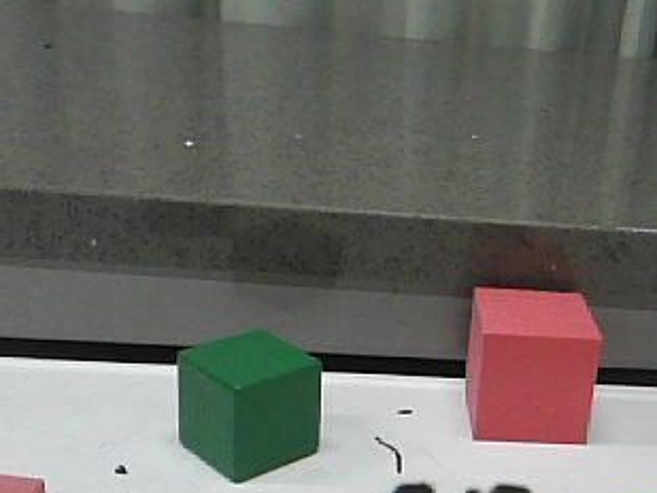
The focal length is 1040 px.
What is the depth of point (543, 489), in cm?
49.4
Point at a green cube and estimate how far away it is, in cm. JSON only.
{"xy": [247, 387], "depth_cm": 46.1}
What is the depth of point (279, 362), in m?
0.483
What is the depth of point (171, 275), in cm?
56.5
